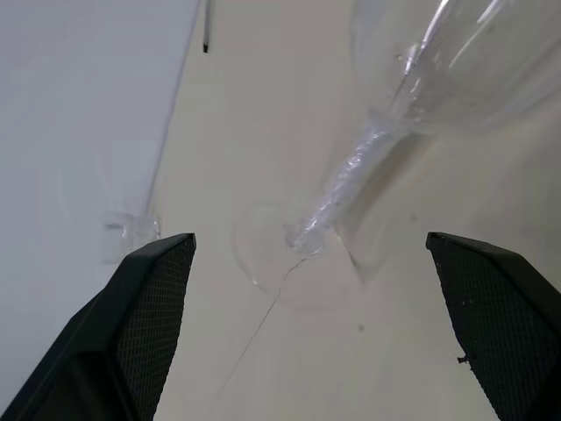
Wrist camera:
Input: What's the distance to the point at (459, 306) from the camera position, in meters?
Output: The camera is 0.084m from the point at (459, 306).
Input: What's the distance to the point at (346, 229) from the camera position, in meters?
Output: The camera is 0.211m from the point at (346, 229).
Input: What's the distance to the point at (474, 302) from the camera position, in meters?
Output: The camera is 0.078m from the point at (474, 302).
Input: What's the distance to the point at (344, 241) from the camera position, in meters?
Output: The camera is 0.213m from the point at (344, 241).
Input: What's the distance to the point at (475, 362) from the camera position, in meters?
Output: The camera is 0.077m from the point at (475, 362).
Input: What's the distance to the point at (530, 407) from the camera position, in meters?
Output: The camera is 0.062m from the point at (530, 407).
